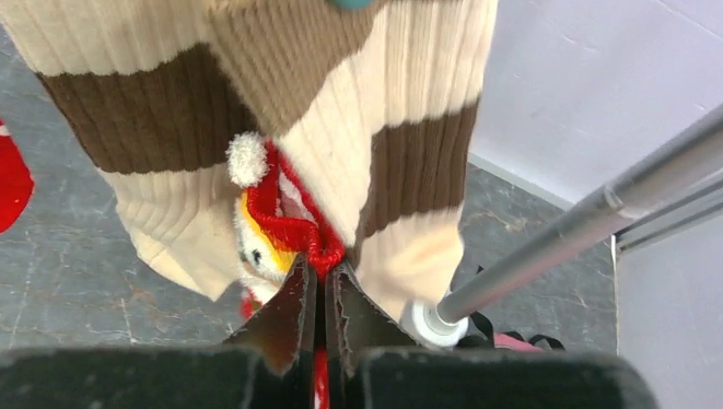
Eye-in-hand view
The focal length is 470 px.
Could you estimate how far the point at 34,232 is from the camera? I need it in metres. approx. 0.369 metres
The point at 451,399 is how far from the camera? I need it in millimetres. approx. 32 millimetres
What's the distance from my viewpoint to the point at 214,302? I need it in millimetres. approx. 398 millimetres
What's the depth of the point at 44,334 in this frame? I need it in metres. approx. 0.340 metres
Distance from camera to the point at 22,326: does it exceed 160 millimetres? yes
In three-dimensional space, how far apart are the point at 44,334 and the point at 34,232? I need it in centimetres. approx. 8.6 centimetres
